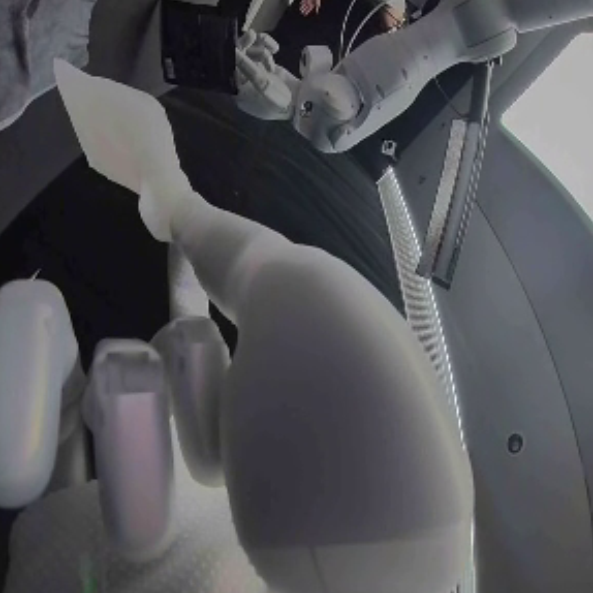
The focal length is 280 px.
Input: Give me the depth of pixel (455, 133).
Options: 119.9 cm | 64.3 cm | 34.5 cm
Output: 64.3 cm
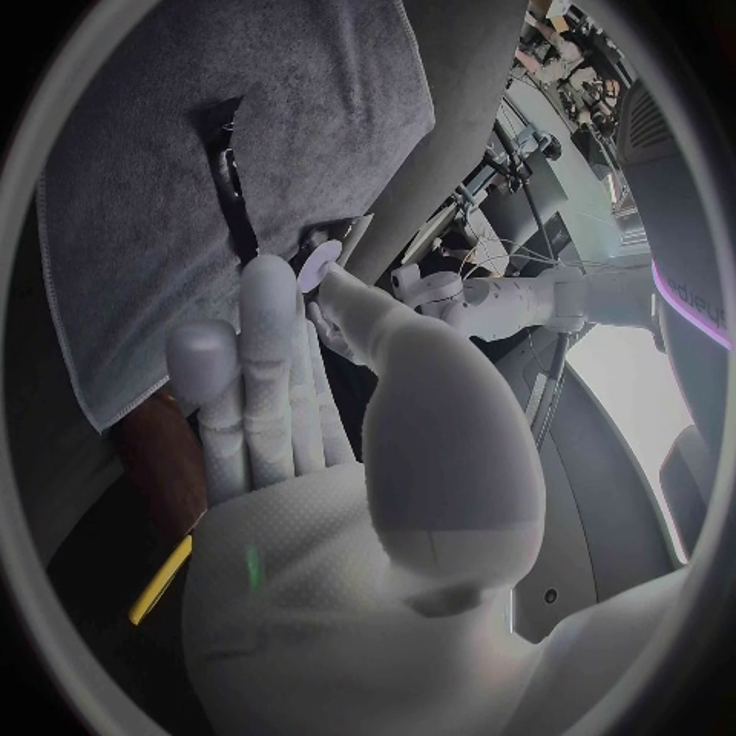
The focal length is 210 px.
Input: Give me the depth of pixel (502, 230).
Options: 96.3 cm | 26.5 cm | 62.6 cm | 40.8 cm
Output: 96.3 cm
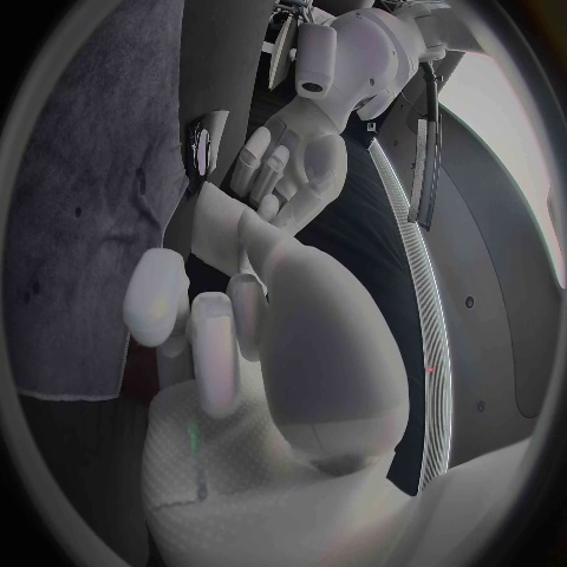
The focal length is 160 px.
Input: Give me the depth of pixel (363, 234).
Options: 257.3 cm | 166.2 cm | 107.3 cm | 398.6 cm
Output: 107.3 cm
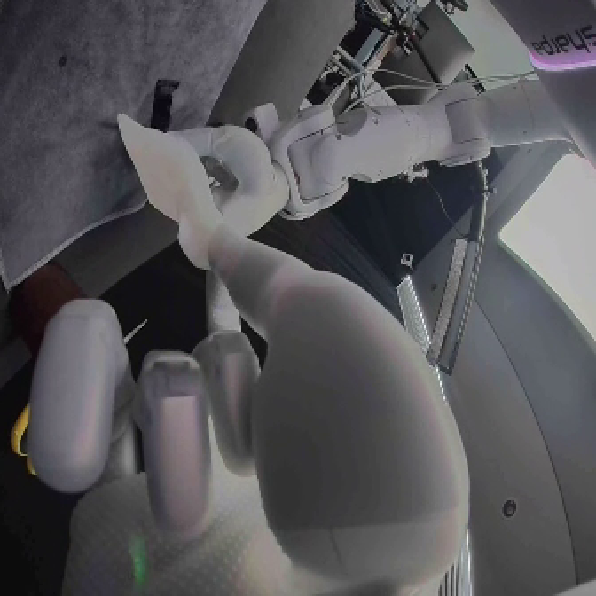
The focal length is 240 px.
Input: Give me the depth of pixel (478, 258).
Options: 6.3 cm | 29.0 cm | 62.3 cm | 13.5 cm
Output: 62.3 cm
